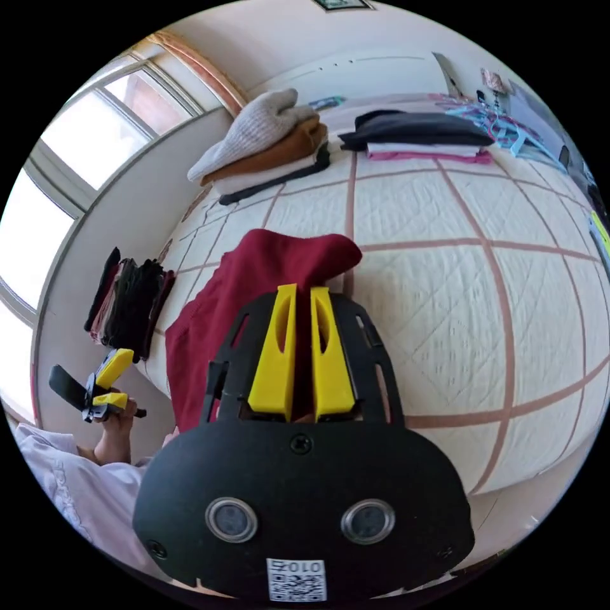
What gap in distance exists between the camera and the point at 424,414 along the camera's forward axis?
118 millimetres

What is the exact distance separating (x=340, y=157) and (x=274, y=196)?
196mm

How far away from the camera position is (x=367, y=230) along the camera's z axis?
21.8 centimetres

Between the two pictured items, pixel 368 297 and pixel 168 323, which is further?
pixel 168 323

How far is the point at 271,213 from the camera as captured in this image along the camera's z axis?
1.123 ft

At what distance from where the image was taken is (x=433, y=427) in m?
0.11

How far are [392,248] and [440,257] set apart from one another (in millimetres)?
58

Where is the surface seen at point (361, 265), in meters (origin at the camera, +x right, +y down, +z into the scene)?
(0.068, -0.054, 0.201)

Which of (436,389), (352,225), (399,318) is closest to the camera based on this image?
(436,389)

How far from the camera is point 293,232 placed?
28.3cm

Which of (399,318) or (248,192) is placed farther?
(248,192)

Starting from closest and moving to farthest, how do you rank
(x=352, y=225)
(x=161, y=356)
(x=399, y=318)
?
1. (x=399, y=318)
2. (x=352, y=225)
3. (x=161, y=356)

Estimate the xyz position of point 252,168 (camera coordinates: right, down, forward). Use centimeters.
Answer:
(-12.4, -34.3, 33.8)

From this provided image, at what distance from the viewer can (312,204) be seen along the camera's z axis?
297 millimetres

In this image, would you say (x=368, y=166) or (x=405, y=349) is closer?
(x=405, y=349)

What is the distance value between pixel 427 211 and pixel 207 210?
72.9 cm

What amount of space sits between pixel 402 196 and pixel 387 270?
0.488 feet

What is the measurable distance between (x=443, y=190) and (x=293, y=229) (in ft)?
0.85

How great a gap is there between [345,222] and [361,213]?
0.03m

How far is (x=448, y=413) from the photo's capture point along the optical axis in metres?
0.11

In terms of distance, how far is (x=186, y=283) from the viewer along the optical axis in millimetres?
401

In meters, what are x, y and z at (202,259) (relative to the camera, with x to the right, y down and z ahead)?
(-0.266, -0.135, 0.411)

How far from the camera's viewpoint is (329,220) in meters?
0.26
